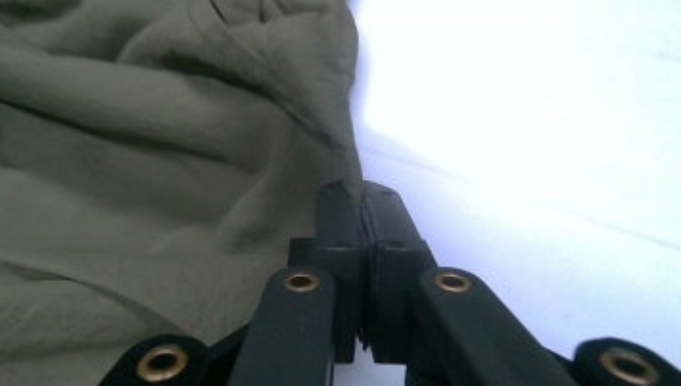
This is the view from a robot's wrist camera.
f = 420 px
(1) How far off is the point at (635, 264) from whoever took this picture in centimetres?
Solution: Approximately 14.2 centimeters.
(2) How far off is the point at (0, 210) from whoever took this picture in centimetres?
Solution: Approximately 14.6 centimeters.
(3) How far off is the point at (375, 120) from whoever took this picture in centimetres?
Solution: Approximately 17.7 centimeters.
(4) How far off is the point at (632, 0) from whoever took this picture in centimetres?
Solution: Approximately 22.4 centimeters.
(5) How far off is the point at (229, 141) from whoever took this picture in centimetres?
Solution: Approximately 16.1 centimeters.
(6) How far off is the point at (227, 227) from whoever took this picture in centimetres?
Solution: Approximately 13.8 centimeters.
